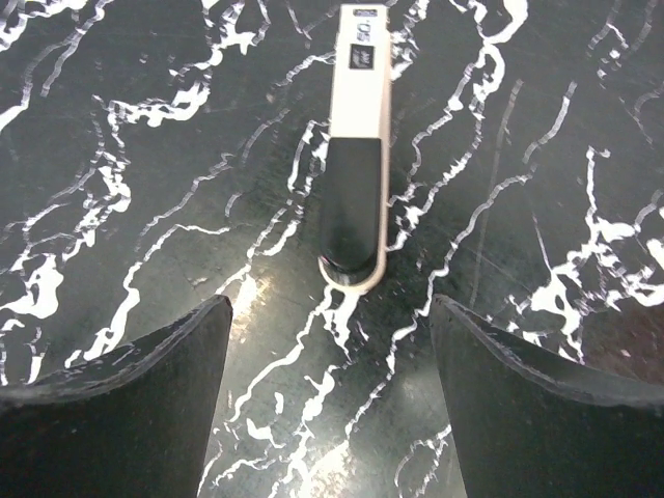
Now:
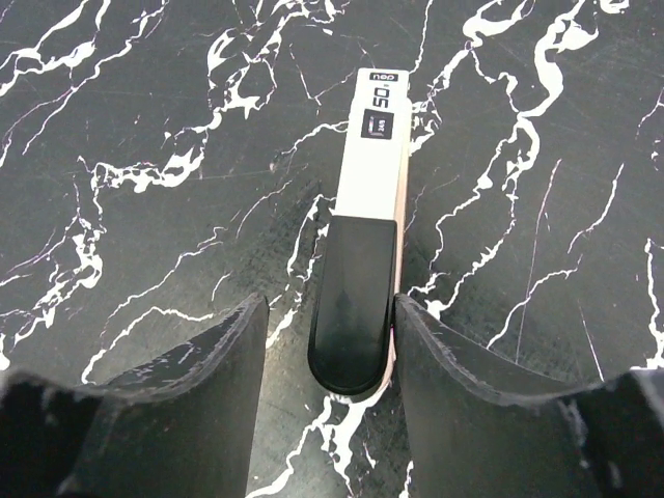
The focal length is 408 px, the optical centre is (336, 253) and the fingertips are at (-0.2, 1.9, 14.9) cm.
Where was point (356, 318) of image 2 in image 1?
[353, 216]
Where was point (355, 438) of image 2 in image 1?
[351, 319]
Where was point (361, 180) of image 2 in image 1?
[348, 105]
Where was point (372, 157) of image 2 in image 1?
[359, 86]
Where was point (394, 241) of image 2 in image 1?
[380, 156]
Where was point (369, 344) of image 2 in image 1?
[364, 235]
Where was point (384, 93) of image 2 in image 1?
[366, 28]
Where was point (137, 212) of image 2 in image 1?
[154, 144]
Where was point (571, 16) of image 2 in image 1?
out of view
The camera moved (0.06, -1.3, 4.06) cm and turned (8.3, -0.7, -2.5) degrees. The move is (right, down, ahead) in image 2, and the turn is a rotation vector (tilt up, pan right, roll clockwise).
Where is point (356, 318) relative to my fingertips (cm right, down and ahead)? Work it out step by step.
Match in image 1: (353, 216)
Lens distortion: small
With the camera's turn undone = (353, 216) rotated by (-8.3, 0.7, 2.5) degrees = (358, 276)
Shift in y = 276 - 318 = -42 px
Pixels from centre = 276 - 253 = 23 px
Depth = (focal length * move down - pixels from centre * move ahead) / shift = (408 * (-1.3) - 23 * 4.06) / (-42) = (-530.4 - 93.38) / (-42) = -623.78 / (-42) = 14.9 cm
Right of the camera = (x - centre x) * depth / focal length = (356 - 336) * 14.9 / 408 = 0.7 cm
Down from the camera = (y - centre y) * depth / focal length = (318 - 253) * 14.9 / 408 = 2.4 cm
Offset = (right, down, depth) - fingertips = (0.7, 2.4, 14.9) - (-0.2, 1.9, 14.9) = (0.9, 0.5, 0.0) cm
If I closed now, would that point be between the fingertips? yes
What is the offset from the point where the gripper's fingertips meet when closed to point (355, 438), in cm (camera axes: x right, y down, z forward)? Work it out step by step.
Match in image 1: (351, 319)
Lens distortion: small
With the camera's turn undone = (351, 319) rotated by (-8.3, 0.7, 2.5) degrees = (352, 382)
Shift in y = 382 - 438 = -56 px
Pixels from centre = 382 - 253 = 129 px
Depth = (focal length * move down - pixels from centre * move ahead) / shift = (408 * (-1.3) - 129 * 4.06) / (-56) = (-530.4 - 523.74) / (-56) = -1054.14 / (-56) = 18.8 cm
Right of the camera = (x - centre x) * depth / focal length = (355 - 336) * 18.8 / 408 = 0.9 cm
Down from the camera = (y - centre y) * depth / focal length = (438 - 253) * 18.8 / 408 = 8.5 cm
Offset = (right, down, depth) - fingertips = (0.9, 8.5, 18.8) - (-0.2, 1.9, 14.9) = (1.1, 6.6, 3.9) cm
If I closed now, would that point be between the fingertips? no
